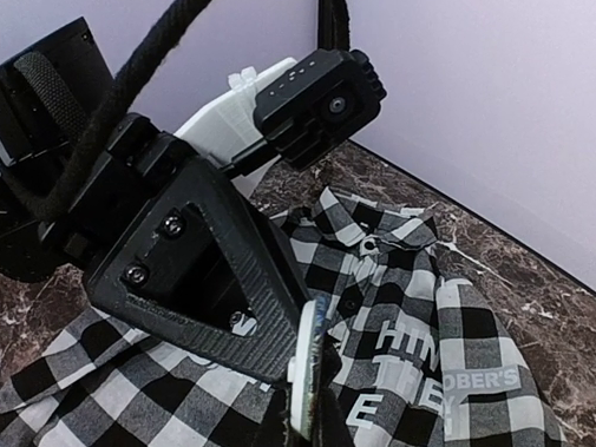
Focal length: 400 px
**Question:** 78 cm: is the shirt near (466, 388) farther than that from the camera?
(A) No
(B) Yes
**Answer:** A

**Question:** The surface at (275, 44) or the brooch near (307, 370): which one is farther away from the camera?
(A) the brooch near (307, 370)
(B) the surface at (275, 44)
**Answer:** B

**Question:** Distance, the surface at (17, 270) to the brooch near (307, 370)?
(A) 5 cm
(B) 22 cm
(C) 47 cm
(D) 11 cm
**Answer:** B

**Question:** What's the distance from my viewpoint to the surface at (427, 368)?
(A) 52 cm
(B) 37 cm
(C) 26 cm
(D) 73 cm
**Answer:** B

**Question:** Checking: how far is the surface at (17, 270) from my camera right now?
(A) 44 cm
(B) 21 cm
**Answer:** B

